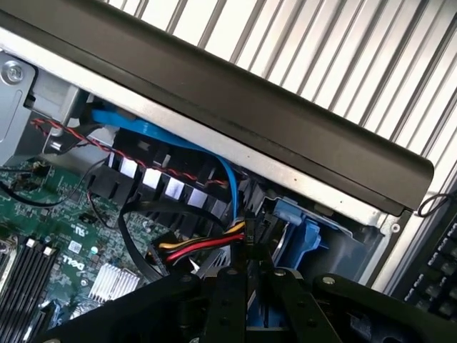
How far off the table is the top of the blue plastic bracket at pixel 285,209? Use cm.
16.7 centimetres
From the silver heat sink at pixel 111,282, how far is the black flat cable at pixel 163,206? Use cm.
15.1 centimetres
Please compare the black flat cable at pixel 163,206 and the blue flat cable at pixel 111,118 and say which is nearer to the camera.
the blue flat cable
